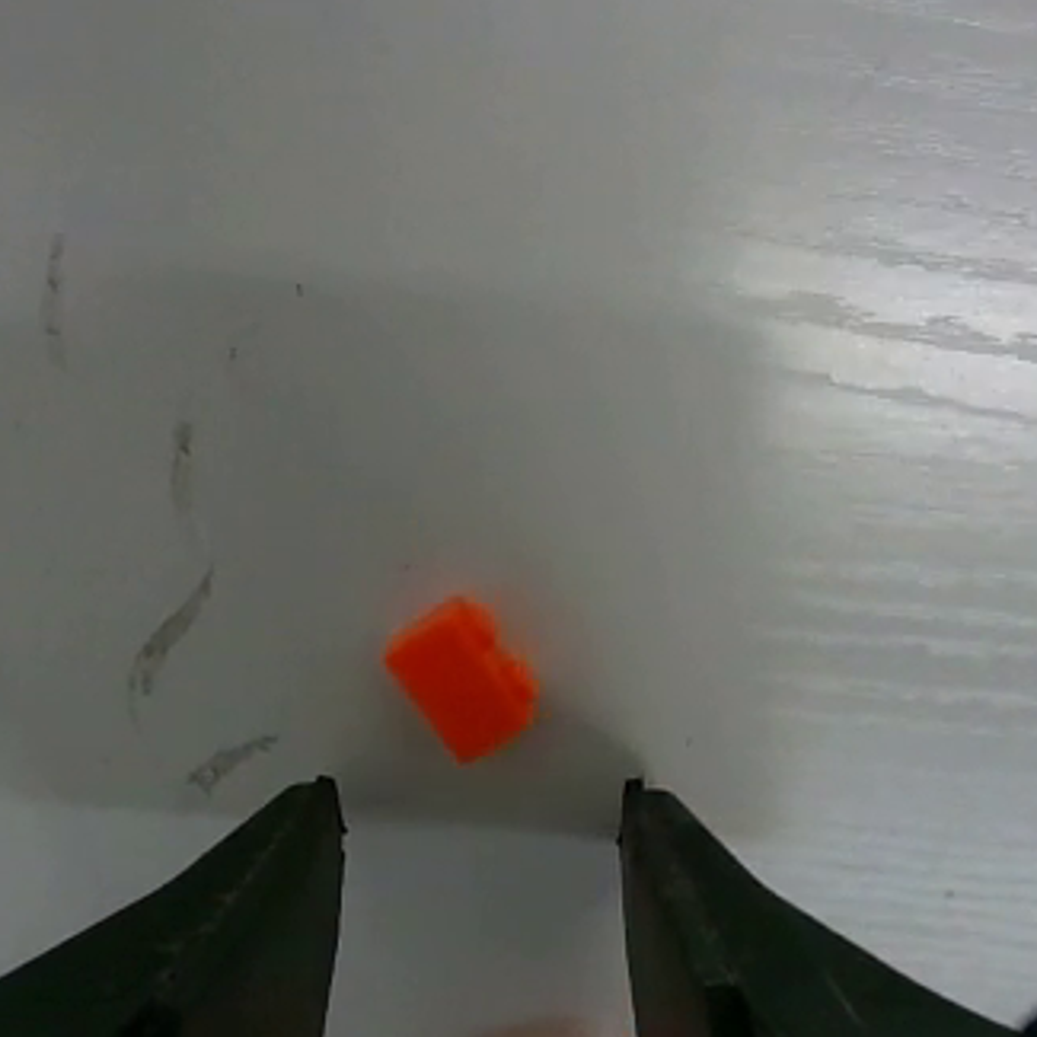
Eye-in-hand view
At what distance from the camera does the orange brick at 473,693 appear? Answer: 14.2 cm.
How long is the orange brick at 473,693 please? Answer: 1.7 cm.
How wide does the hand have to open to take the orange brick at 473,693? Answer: 1.2 cm.
